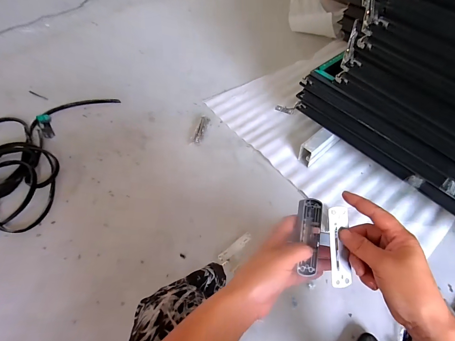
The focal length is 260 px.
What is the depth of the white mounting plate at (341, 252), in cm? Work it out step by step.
Edges: (337, 206), (342, 287)
Physical size ≈ 10.0 cm
Size in pixels = √((342 − 337)² + (287 − 206)²) = 81 px
Distance = focal length × physical size ÷ size in pixels = 260 × 10.0 ÷ 81 = 32.1 cm
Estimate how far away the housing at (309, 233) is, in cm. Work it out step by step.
Edges: (311, 198), (304, 276)
Physical size ≈ 10.6 cm
Size in pixels = √((311 − 304)² + (276 − 198)²) = 78 px
Distance = focal length × physical size ÷ size in pixels = 260 × 10.6 ÷ 78 = 35.3 cm
